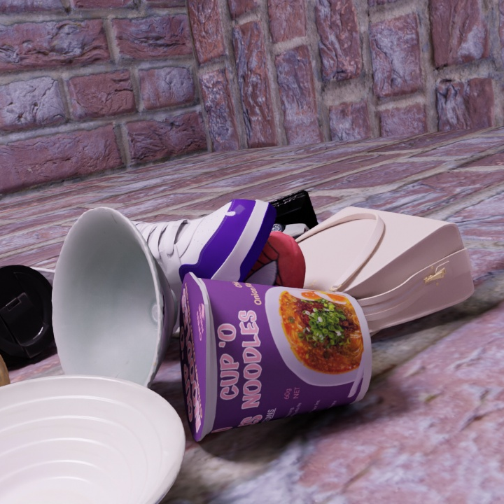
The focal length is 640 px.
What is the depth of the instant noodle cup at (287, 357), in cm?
47.3
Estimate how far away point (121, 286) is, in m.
0.499
